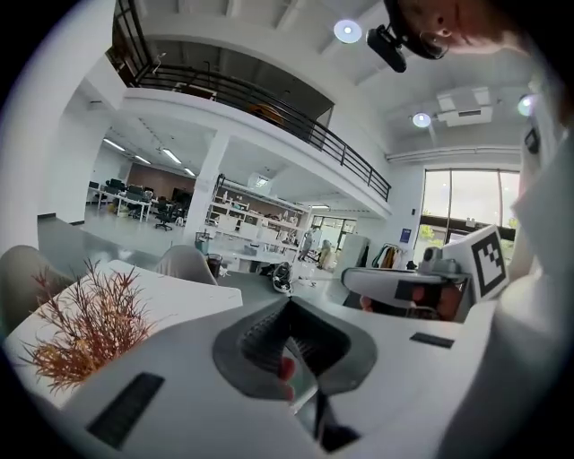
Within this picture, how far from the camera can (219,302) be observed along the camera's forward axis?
0.51 meters

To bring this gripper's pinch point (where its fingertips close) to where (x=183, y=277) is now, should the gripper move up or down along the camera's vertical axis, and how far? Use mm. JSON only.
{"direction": "down", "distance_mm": 280}

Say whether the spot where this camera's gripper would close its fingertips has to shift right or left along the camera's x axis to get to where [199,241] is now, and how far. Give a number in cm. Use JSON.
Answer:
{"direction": "left", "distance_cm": 132.1}

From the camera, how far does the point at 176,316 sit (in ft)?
1.09

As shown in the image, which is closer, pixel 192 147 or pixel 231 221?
pixel 231 221

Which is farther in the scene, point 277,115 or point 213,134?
point 277,115

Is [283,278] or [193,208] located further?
[283,278]

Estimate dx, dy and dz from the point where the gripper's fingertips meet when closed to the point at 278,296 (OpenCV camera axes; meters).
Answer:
(-0.145, 1.047, 1.983)

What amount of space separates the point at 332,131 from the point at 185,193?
6.60 m

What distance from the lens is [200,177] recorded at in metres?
1.84

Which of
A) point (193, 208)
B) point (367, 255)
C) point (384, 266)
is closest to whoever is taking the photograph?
point (193, 208)

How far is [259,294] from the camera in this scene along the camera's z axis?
6.465 feet

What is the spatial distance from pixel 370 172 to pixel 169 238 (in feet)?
21.22

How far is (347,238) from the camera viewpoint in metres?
4.95

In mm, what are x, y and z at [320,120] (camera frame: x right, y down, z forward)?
(1033, -3340, 3434)

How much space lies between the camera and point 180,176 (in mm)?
5285

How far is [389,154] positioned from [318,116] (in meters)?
2.90

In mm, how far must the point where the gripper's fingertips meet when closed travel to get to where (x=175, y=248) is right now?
1009

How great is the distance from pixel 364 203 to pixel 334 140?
6.013 ft

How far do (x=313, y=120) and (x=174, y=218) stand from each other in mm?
6663

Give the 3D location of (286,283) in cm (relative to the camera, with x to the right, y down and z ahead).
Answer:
(-0.5, 97.3, 232.7)

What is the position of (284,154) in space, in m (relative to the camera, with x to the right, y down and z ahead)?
(-0.038, -1.372, 2.297)

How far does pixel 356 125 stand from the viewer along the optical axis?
3254mm

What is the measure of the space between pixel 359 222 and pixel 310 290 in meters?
3.73

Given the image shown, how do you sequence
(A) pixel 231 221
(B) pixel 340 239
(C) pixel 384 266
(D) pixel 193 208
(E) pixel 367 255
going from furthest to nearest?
(B) pixel 340 239, (E) pixel 367 255, (C) pixel 384 266, (A) pixel 231 221, (D) pixel 193 208

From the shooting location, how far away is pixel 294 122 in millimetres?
2639

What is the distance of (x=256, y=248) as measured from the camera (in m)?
2.57
